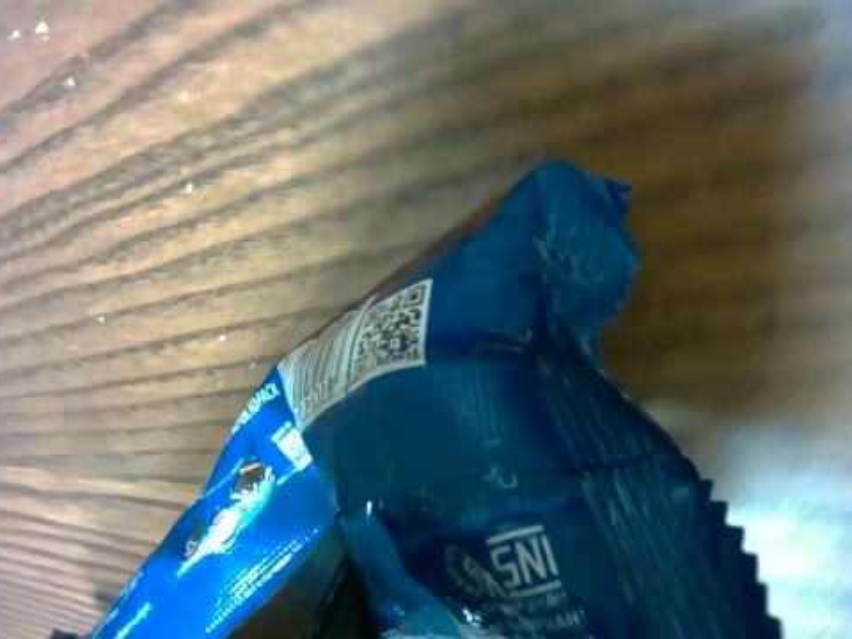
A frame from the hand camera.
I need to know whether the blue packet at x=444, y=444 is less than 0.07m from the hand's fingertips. Yes.
